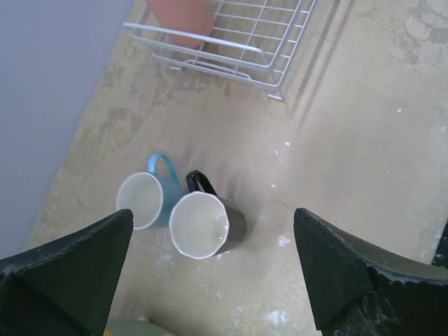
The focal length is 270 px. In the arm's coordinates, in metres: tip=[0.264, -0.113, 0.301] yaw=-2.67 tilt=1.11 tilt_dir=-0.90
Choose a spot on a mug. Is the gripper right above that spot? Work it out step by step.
Mug: pixel (151, 195)
Going straight down, the gripper lands at: (293, 229)
Offset right in the picture: about -0.212 m
Offset up in the picture: about 0.054 m
Picture right, in the arm's axes = (cos(yaw), sin(yaw)) = (cos(-2.67), sin(-2.67)) = (-0.891, -0.454)
Picture up, in the arm's axes = (-sin(yaw), cos(yaw)) = (0.454, -0.891)
Move = offset right * picture right + offset up * picture up = -0.212 * (-0.891, -0.454) + 0.054 * (0.454, -0.891) = (0.213, 0.048) m
New position = tip + move = (0.264, -0.113) + (0.213, 0.048) = (0.477, -0.065) m
Length of the move = sqrt(0.213^2 + 0.048^2) = 0.218 m
Lined up (within 0.02 m)? 0.218 >= 0.02, so no
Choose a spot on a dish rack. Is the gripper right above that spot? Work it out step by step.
Dish rack: pixel (250, 48)
Going straight down, the gripper lands at: (293, 229)
Offset right in the picture: about -0.016 m
Offset up in the picture: about 0.213 m
Picture right, in the arm's axes = (cos(yaw), sin(yaw)) = (cos(-2.67), sin(-2.67)) = (-0.891, -0.454)
Picture up, in the arm's axes = (-sin(yaw), cos(yaw)) = (0.454, -0.891)
Move = offset right * picture right + offset up * picture up = -0.016 * (-0.891, -0.454) + 0.213 * (0.454, -0.891) = (0.111, -0.183) m
New position = tip + move = (0.264, -0.113) + (0.111, -0.183) = (0.375, -0.296) m
Length of the move = sqrt(0.111^2 + (-0.183)^2) = 0.214 m
Lined up (within 0.02 m)? 0.214 >= 0.02, so no
